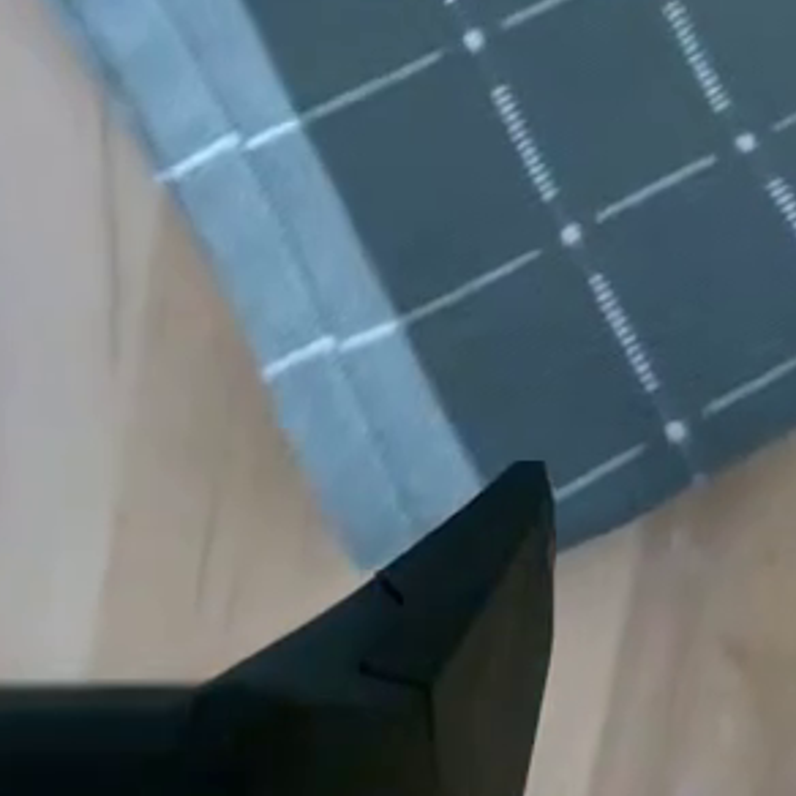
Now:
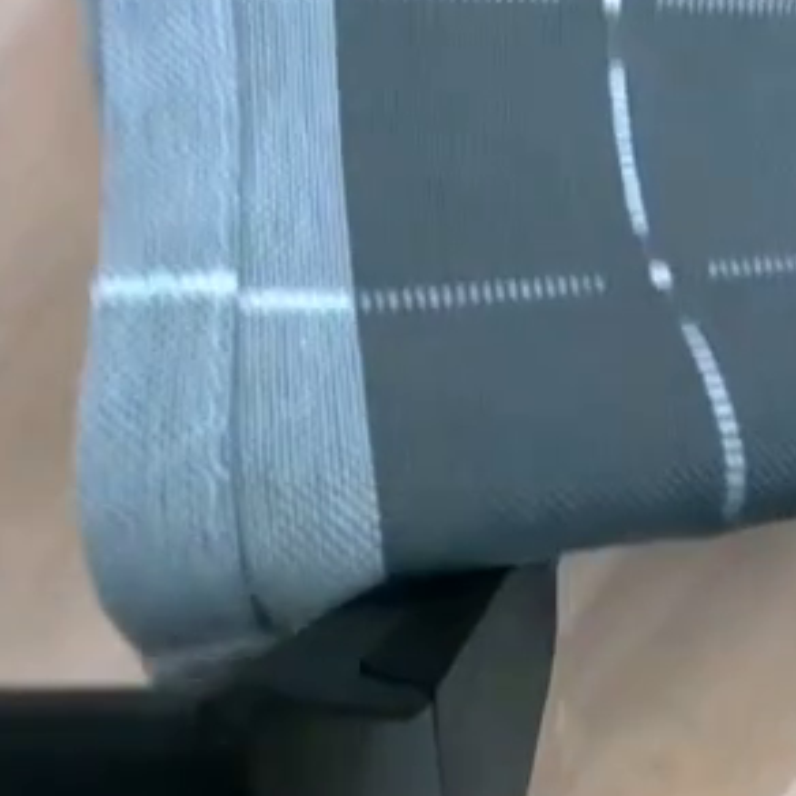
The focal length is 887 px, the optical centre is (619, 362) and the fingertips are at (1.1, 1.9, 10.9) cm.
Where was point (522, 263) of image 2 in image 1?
[485, 257]
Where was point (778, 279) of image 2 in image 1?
[649, 201]
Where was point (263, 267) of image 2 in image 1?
[343, 322]
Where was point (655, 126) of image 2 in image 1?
[537, 107]
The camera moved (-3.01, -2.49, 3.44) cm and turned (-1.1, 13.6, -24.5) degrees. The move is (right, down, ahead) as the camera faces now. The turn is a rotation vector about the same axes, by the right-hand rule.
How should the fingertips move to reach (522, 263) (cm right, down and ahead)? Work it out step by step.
Same point in image 1: (485, 257)
Lens distortion: small
With the camera's turn undone = (485, 257) rotated by (1.1, -13.6, 24.5) degrees = (328, 138)
Shift in x = 328 - 522 = -194 px
Pixels from centre = 328 - 619 = -291 px
Depth = (focal length * move right - pixels from centre * move ahead) / shift = (887 * (-3.01) - (-291) * 3.44) / (-194) = (-2669.87 - (-1001.04)) / (-194) = -1668.83 / (-194) = 8.6 cm
Right of the camera = (x - centre x) * depth / focal length = (522 - 619) * 8.6 / 887 = -0.9 cm
Down from the camera = (y - centre y) * depth / focal length = (263 - 362) * 8.6 / 887 = -1.0 cm
Offset = (right, down, depth) - fingertips = (-0.9, -1.0, 8.6) - (1.1, 1.9, 10.9) = (-2.0, -2.9, -2.3) cm
If I closed now, would that point be between the fingertips? no
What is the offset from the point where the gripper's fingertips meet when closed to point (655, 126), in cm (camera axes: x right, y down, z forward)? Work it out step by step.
Same point in image 1: (537, 107)
Lens distortion: small
With the camera's turn undone = (537, 107) rotated by (1.1, -13.6, 24.5) degrees = (446, 22)
Shift in x = 446 - 655 = -209 px
Pixels from centre = 446 - 619 = -173 px
Depth = (focal length * move right - pixels from centre * move ahead) / shift = (887 * (-3.01) - (-173) * 3.44) / (-209) = (-2669.87 - (-595.12)) / (-209) = -2074.75 / (-209) = 9.9 cm
Right of the camera = (x - centre x) * depth / focal length = (655 - 619) * 9.9 / 887 = 0.4 cm
Down from the camera = (y - centre y) * depth / focal length = (126 - 362) * 9.9 / 887 = -2.6 cm
Offset = (right, down, depth) - fingertips = (0.4, -2.6, 9.9) - (1.1, 1.9, 10.9) = (-0.7, -4.5, -1.0) cm
If I closed now, would that point be between the fingertips? no
